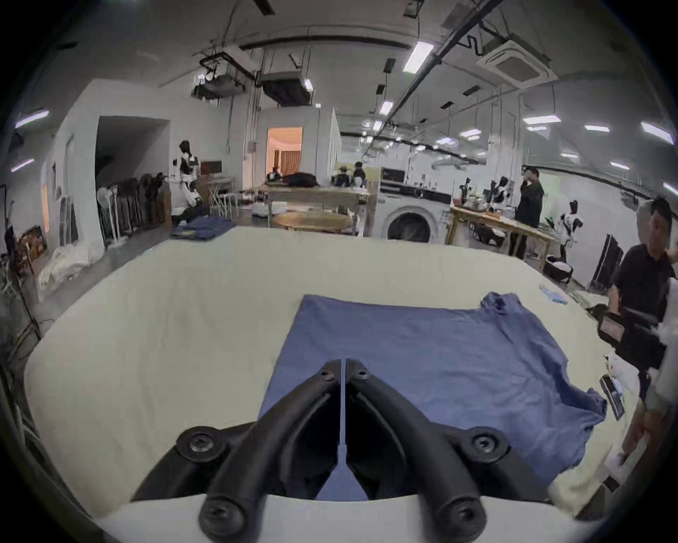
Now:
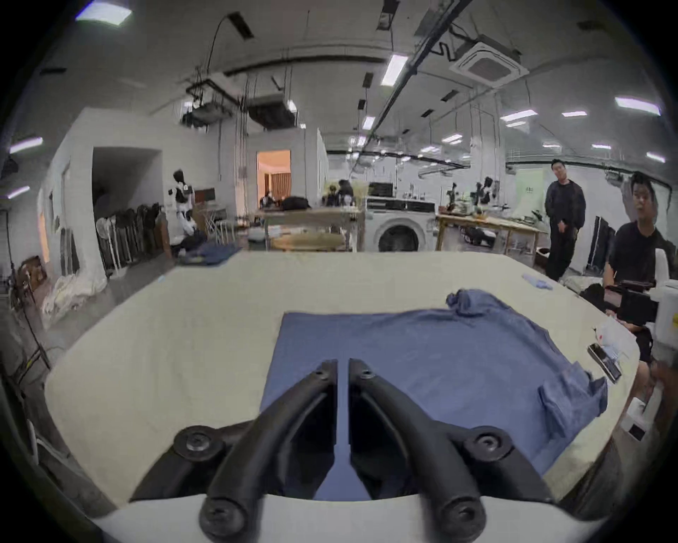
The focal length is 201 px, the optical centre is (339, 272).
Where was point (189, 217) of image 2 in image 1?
[192, 189]
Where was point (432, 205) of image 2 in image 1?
[448, 196]
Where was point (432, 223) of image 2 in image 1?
[446, 215]
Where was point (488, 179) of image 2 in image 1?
[504, 179]
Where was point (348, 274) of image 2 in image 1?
[356, 262]
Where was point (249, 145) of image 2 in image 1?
[261, 120]
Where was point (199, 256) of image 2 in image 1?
[191, 230]
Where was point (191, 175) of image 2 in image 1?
[198, 146]
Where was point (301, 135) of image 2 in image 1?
[315, 115]
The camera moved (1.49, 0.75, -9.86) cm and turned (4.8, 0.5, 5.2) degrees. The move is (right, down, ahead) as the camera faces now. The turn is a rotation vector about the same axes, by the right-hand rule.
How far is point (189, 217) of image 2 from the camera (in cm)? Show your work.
In image 1: (192, 189)
Lens distortion: too large to triangulate
Depth ≈ 289.4 cm
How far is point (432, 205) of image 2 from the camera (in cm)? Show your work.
In image 1: (448, 196)
Lens distortion: too large to triangulate
Depth ≈ 146.7 cm
